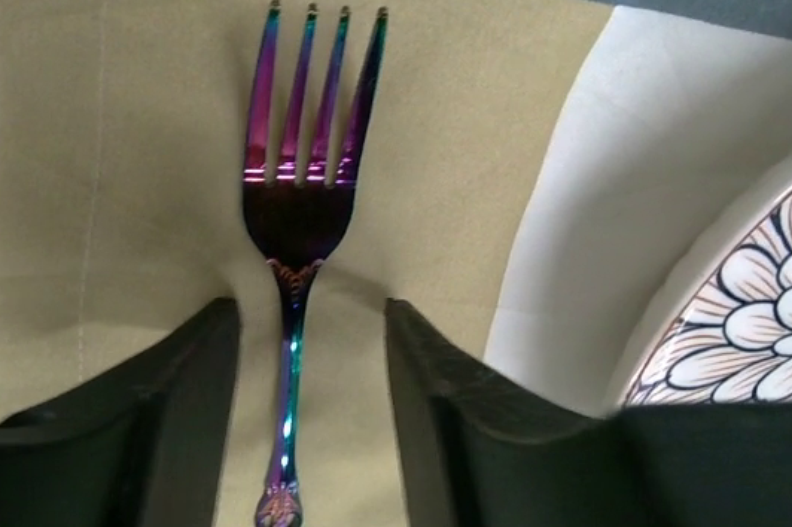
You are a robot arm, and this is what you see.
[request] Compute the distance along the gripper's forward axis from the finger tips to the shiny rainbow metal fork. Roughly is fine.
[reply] 9mm
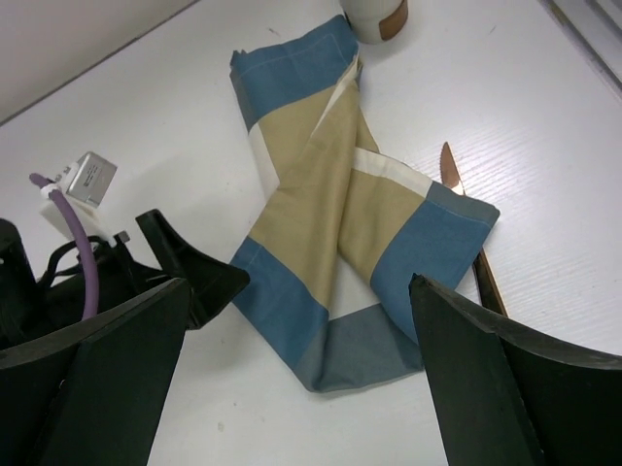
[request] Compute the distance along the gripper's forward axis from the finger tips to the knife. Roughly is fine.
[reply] 98mm
